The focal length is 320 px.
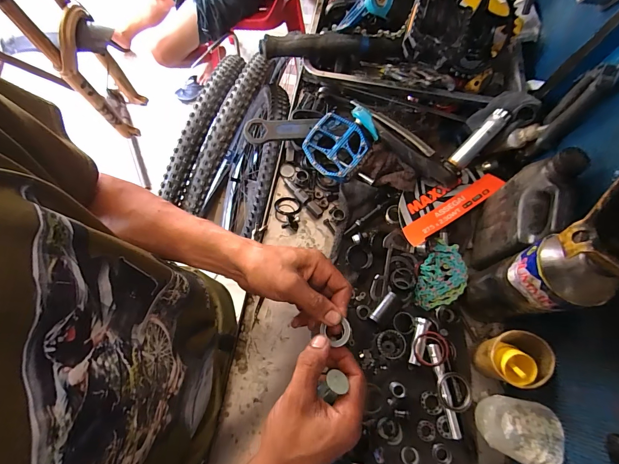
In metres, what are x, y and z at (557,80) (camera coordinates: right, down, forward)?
(0.372, -0.228, 0.494)

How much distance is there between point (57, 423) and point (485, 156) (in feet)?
2.232

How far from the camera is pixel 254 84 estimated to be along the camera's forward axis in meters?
0.877

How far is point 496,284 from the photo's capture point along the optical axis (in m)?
0.432

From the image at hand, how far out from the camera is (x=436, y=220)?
0.549 metres

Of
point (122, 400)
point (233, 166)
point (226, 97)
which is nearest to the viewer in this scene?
point (122, 400)

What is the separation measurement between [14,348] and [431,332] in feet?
1.584

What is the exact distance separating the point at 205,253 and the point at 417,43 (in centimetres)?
35.7

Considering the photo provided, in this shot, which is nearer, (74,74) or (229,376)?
(229,376)

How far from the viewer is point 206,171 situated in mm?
847

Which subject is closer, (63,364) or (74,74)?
(63,364)

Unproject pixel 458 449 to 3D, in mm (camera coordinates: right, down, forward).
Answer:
(210, 308, 465)

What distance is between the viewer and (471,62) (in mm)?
585

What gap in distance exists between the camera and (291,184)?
0.591 m

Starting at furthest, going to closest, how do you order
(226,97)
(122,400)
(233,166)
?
(233,166), (226,97), (122,400)

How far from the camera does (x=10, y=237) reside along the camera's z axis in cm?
18.2

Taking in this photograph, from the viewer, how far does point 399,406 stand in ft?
1.572

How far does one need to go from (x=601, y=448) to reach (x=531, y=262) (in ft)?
0.692

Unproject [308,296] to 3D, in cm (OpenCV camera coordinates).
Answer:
(-0.2, 6.5, 32.0)

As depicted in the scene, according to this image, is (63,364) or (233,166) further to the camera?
(233,166)

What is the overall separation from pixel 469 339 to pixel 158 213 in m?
0.499

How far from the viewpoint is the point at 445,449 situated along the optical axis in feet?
1.531

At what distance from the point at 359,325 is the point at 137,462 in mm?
345
